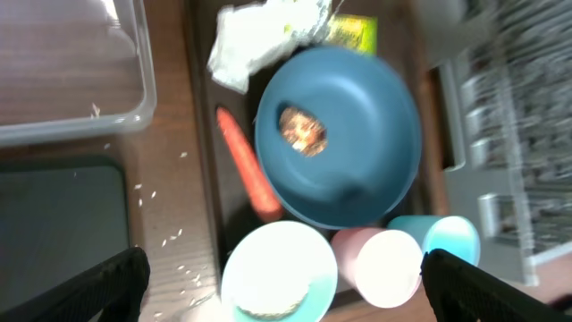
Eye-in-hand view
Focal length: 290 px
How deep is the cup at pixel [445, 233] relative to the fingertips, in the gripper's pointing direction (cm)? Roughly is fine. around 20 centimetres
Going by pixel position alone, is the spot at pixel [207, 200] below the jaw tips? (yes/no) no
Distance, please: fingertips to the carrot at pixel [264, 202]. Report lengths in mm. around 214 millimetres
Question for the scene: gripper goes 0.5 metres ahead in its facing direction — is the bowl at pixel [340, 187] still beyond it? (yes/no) no
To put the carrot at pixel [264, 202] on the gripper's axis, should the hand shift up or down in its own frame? down
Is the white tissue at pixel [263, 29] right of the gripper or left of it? left
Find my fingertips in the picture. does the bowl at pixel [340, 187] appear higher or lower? higher
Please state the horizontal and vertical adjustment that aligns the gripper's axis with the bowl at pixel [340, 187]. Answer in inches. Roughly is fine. right by 3 inches, then down by 5 inches
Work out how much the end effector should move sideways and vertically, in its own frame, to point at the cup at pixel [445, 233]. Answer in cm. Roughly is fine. right by 19 centimetres, then down by 16 centimetres
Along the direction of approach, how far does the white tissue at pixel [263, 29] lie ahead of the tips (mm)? around 288 millimetres
